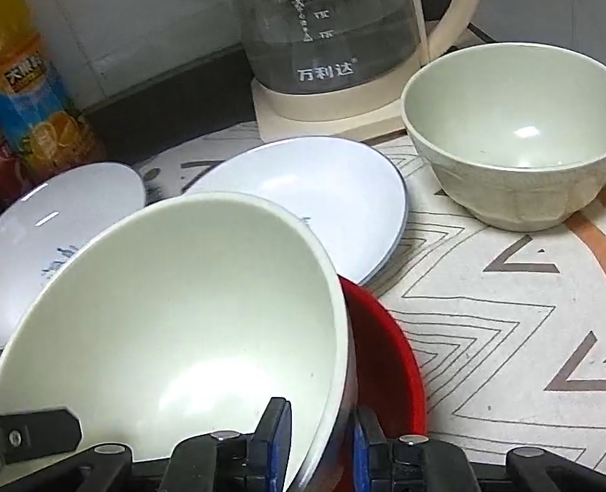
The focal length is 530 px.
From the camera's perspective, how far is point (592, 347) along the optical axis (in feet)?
0.854

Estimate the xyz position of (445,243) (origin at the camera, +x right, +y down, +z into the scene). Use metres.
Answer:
(0.092, -0.002, 0.339)

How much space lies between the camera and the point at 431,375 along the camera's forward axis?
278 mm

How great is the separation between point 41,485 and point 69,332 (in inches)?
5.22

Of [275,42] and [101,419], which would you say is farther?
[275,42]

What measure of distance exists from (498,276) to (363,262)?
8.6 centimetres

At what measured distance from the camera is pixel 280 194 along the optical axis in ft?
1.327

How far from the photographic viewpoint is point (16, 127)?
1.489ft

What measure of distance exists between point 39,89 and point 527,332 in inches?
17.97

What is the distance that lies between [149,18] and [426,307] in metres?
0.417

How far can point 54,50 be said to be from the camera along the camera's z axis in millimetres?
504

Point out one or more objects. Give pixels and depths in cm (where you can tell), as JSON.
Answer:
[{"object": "small green bowl", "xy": [518, 135], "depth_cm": 37.4}, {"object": "glass kettle", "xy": [328, 21]}, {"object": "cloth-covered bench", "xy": [557, 314], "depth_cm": 28.1}, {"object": "red bowl", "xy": [389, 357], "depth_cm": 20.2}]

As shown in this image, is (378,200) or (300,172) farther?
(300,172)

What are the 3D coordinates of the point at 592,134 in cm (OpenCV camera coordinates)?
(20.1, -8.1, 32.7)

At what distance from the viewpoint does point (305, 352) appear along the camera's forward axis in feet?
0.606

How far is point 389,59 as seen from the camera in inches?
15.72

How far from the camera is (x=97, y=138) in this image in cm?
53.1

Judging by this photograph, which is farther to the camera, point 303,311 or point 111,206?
point 111,206
